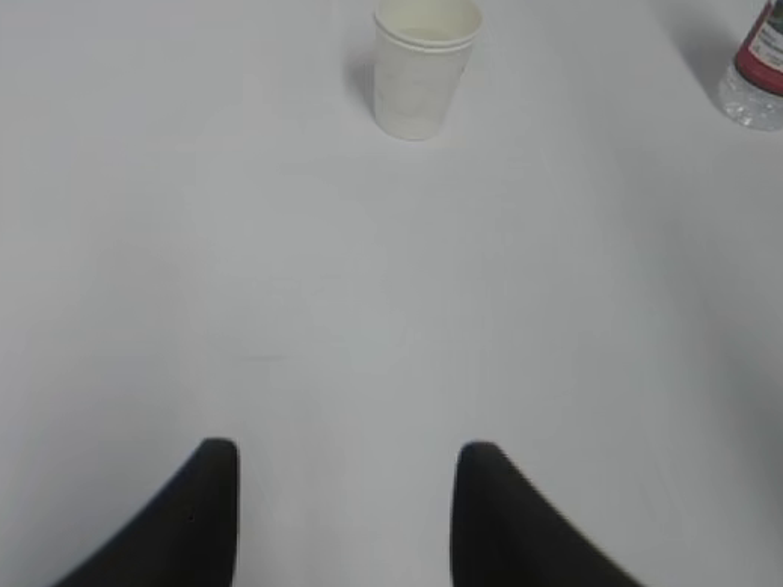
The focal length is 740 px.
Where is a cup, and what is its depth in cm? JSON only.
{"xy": [427, 24], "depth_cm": 52.0}
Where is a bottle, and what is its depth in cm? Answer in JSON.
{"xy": [773, 77], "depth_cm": 52.7}
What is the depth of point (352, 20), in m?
0.619
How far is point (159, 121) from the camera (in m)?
0.518
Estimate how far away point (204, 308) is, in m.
0.420
